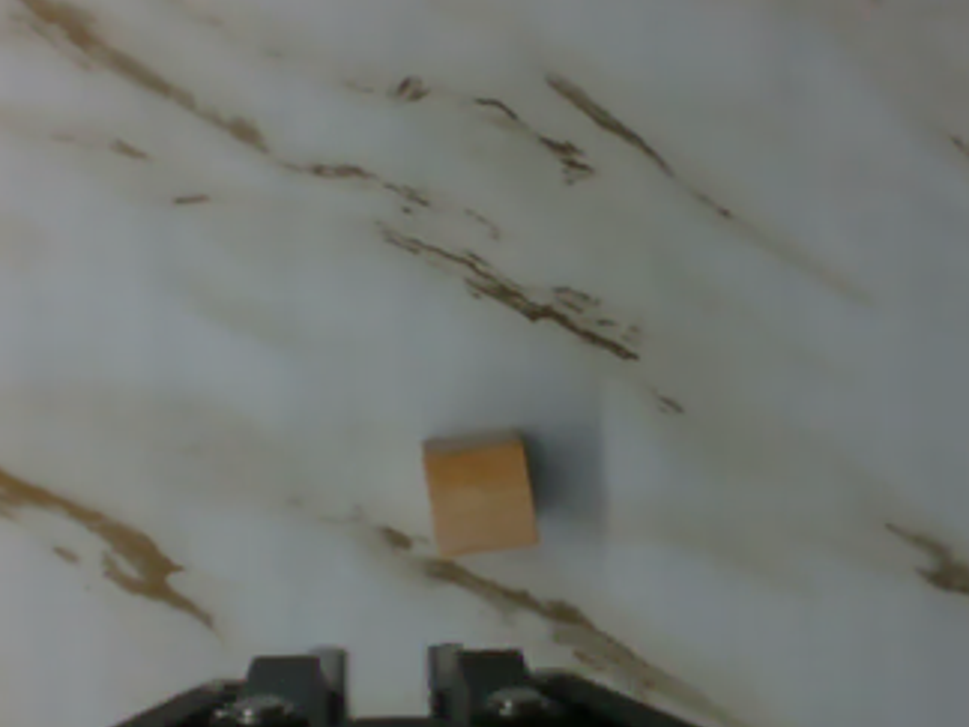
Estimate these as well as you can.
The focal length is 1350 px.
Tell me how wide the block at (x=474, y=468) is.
1.1 inches

